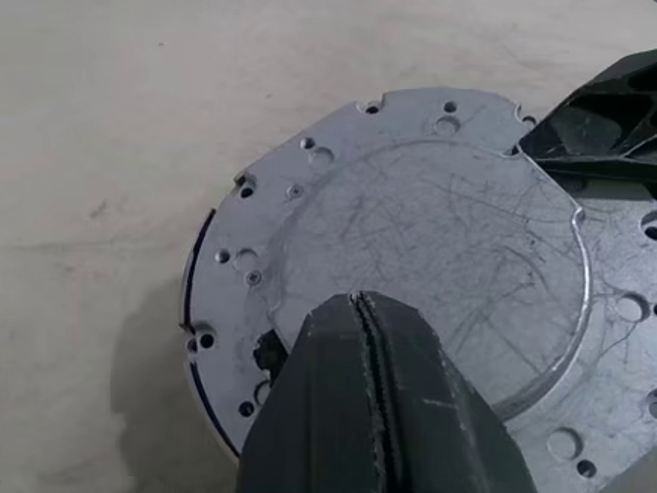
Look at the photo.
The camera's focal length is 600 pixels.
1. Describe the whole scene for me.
A round grey plate with a scratched face lies on a pale, smudged surface. Its rim has many small holes and a few notches. Dark gripper fingers reach into view from the bottom and from the right.
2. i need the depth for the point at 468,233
11.3 cm.
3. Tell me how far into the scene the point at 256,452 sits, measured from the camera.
6.4 cm.
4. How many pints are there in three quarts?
There are six pints in three quarts.
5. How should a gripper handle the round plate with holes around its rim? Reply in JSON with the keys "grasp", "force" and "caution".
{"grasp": "hold it by the outer rim, with the jaws on opposite faces or edges", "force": "firm but moderate, so that it doesn't slip", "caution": "avoid catching the jaws in the notches and holes, and avoid scraping the flat face"}
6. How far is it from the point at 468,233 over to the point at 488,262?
0.7 cm.
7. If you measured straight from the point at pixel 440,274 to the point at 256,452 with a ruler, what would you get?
5.6 cm.
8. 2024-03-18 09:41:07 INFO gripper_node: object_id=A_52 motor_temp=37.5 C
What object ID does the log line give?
The object ID is A_52.
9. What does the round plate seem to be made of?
It seems to be made of grey metal.
